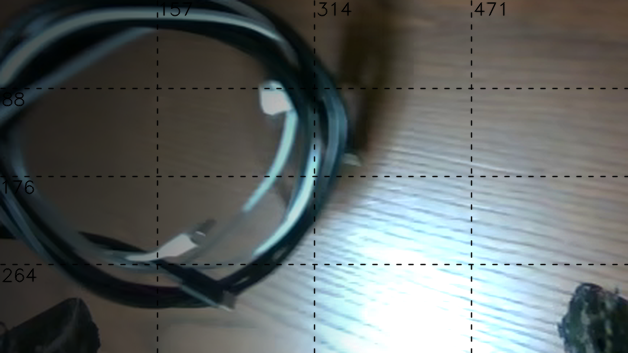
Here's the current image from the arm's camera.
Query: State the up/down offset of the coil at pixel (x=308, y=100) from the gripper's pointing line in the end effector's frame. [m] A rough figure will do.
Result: up: 0.02
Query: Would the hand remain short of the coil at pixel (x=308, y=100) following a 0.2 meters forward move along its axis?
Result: No
